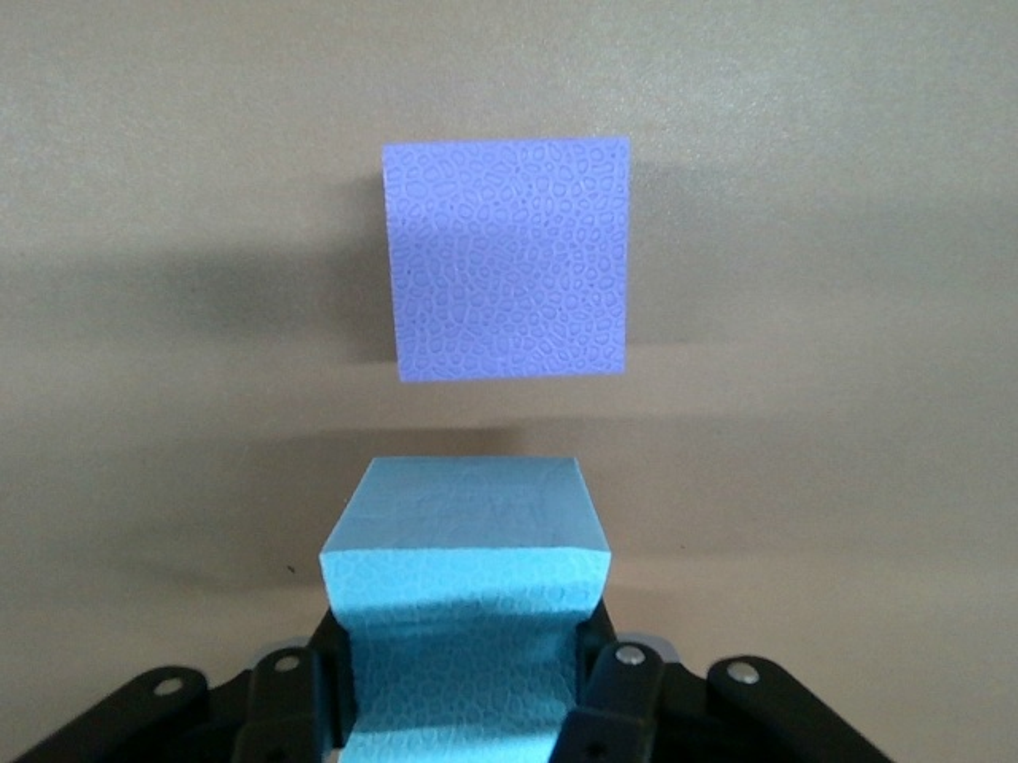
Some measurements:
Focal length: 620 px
What's the grasp width for the purple block at pixel <506, 229>, in centimetres?

From the image, the width of the purple block at pixel <506, 229> is estimated at 5.6 cm.

which is deeper the blue block at pixel <465, 565> or the purple block at pixel <506, 229>

Of the blue block at pixel <465, 565> and the purple block at pixel <506, 229>, the more remote from the camera is the purple block.

